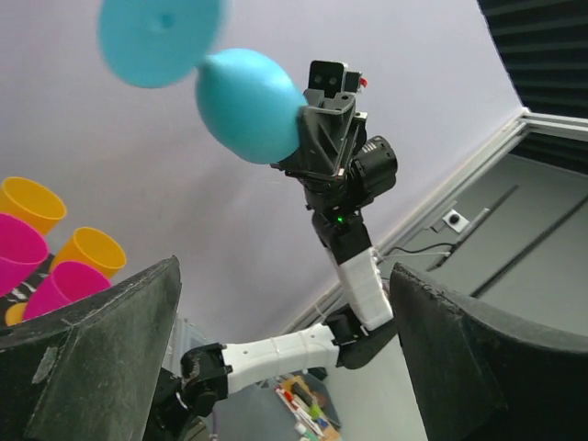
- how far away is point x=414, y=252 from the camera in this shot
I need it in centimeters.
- approx. 86.7 cm
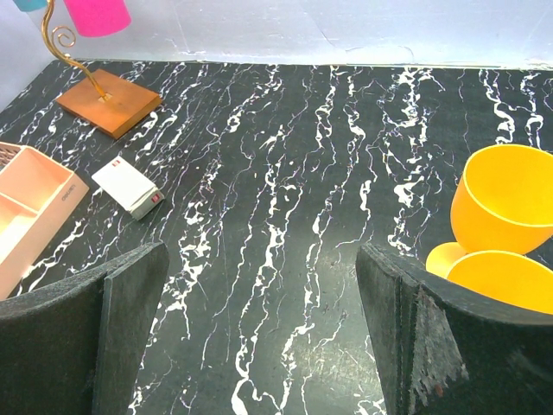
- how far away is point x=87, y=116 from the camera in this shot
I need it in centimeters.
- approx. 65.6 cm
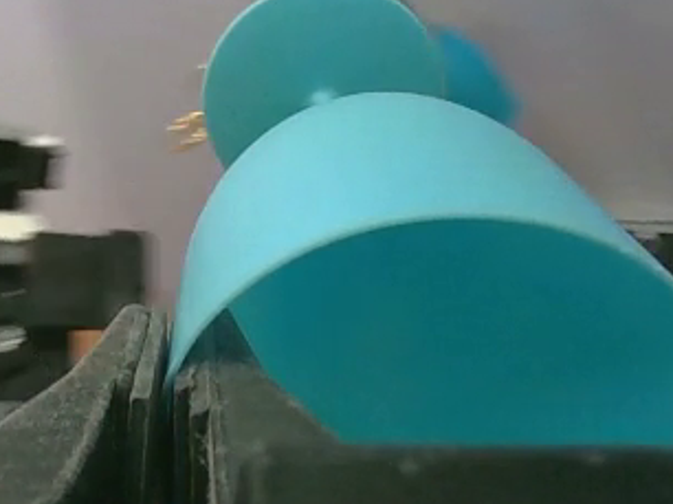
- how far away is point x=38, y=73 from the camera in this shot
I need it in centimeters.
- approx. 86.0 cm
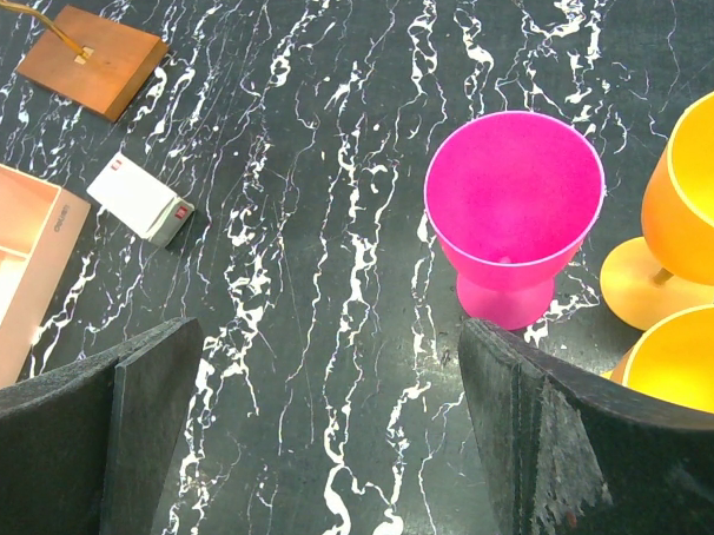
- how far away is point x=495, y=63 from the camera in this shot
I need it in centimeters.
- approx. 44.3 cm
